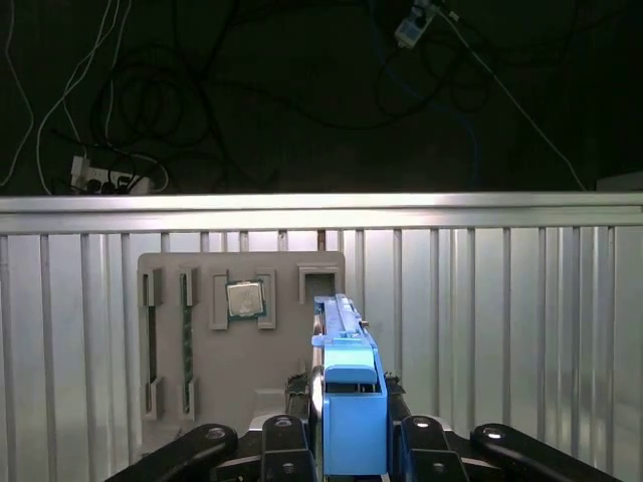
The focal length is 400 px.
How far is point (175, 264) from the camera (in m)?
0.389
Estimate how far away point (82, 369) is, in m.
0.396
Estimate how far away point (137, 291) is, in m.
0.397
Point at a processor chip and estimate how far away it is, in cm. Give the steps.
Position in the image: (246, 300)
Opposite edges: (244, 281), (247, 317)
Size in pixels = √((247 - 244)² + (317 - 281)²) = 36 px
Real size ≈ 3.5 cm
Distance from the camera = focal length · real size / size in pixels = 400 · 3.5 / 36 = 38.9 cm
